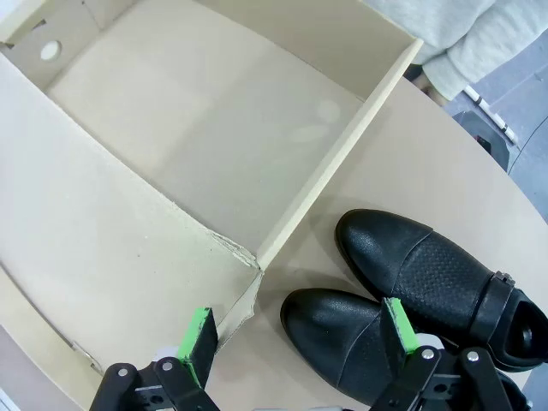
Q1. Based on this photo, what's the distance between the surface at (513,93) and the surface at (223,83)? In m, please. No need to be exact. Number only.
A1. 1.99

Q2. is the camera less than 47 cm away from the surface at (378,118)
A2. yep

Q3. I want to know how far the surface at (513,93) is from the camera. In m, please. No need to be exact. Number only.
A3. 1.40

